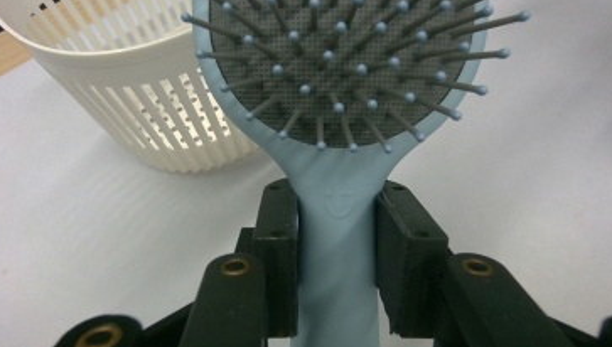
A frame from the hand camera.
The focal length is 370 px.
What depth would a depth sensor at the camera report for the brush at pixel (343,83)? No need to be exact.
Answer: 8 centimeters
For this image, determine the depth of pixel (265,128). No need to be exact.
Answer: 8 centimeters
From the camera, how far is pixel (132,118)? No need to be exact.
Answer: 17 centimeters
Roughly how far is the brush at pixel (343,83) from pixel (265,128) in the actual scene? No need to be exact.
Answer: 2 centimeters
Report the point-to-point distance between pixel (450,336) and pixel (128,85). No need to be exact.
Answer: 15 centimeters
